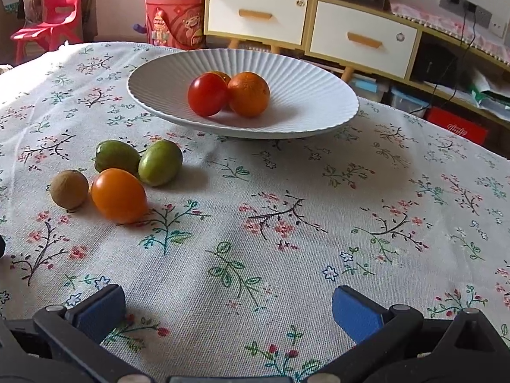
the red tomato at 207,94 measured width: 3.7cm
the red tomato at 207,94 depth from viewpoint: 25.4cm
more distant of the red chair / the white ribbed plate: the red chair
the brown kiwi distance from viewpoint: 18.5cm
